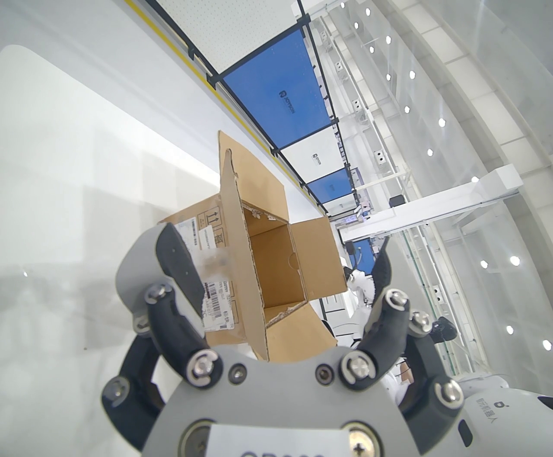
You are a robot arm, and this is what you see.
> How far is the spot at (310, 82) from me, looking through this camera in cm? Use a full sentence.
From the viewpoint of this photo, the spot at (310, 82) is 239.4 cm away.
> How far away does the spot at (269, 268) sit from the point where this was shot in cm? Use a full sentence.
Along the camera's viewing axis, the spot at (269, 268) is 61.6 cm out.
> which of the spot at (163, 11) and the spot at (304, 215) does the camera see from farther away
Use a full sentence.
Of the spot at (163, 11) and the spot at (304, 215), the one with the larger depth is the spot at (304, 215).
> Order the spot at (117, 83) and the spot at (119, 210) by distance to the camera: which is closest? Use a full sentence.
Between the spot at (117, 83) and the spot at (119, 210), the one that comes first in depth is the spot at (119, 210).
